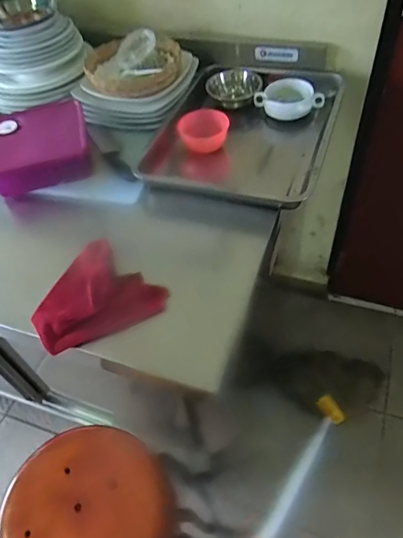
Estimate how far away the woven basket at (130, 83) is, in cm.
93.8
